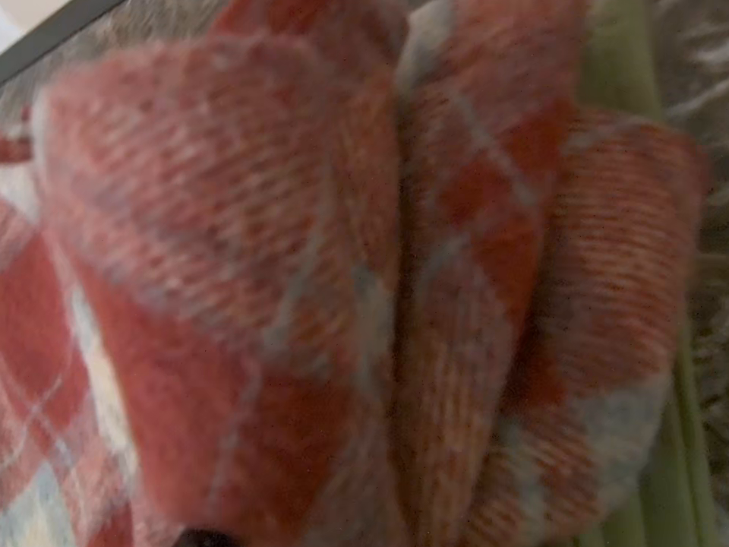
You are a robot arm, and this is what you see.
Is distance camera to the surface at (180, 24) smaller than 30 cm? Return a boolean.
True
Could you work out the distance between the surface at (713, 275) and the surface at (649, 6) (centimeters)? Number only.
5.6
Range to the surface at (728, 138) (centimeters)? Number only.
10.7
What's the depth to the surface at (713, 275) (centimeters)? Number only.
11.0
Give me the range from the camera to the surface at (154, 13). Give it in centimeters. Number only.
20.8
